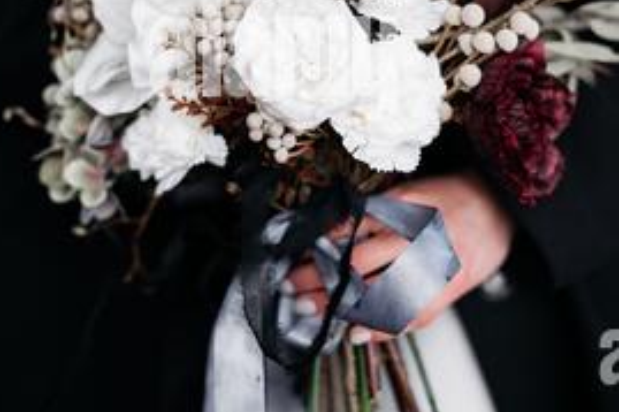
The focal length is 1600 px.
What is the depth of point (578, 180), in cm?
115.1
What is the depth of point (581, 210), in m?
1.144
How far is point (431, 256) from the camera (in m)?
1.072
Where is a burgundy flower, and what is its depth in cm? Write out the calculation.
Pixel: (521, 120)
Endpoints: (514, 54), (530, 206)
Apparent size = √((530 − 514)² + (206 − 54)²) = 153 px
Physical size ≈ 9.8 cm
Depth = focal length × physical size / apparent size = 1600 × 9.8 / 153 = 102.5 cm
